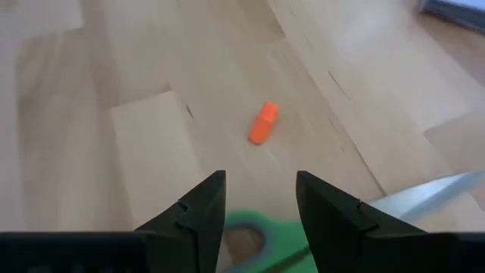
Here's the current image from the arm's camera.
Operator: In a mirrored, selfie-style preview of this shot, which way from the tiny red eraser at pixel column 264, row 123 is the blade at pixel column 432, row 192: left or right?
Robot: left
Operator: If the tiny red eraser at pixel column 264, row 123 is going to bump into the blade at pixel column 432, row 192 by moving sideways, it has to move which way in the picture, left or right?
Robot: right
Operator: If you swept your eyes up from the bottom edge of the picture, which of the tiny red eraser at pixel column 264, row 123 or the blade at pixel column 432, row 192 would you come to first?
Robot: the blade
